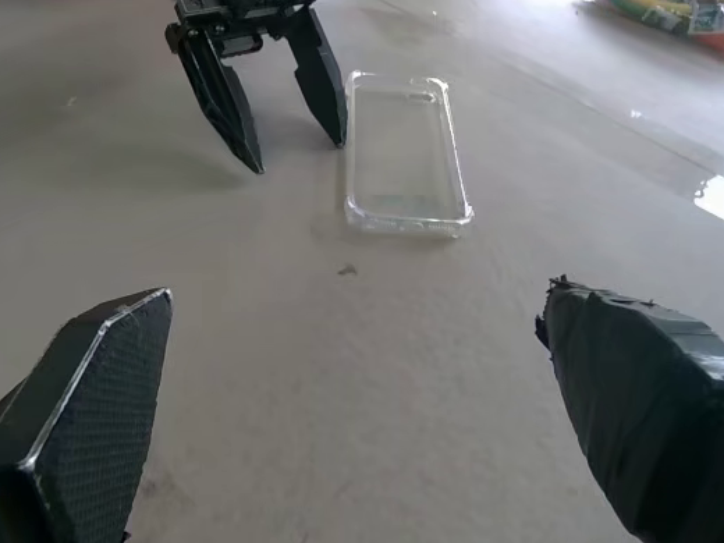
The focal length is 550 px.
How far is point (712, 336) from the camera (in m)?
0.069
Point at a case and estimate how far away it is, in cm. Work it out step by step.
Pixel: (407, 158)
Edges: (344, 154), (457, 154)
Apparent size = 457 - 344 = 113 px
True size ≈ 6.1 cm
Distance from the camera = focal length × true size / apparent size = 550 × 6.1 / 113 = 29.7 cm
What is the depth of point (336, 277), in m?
0.230
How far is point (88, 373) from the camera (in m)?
0.067
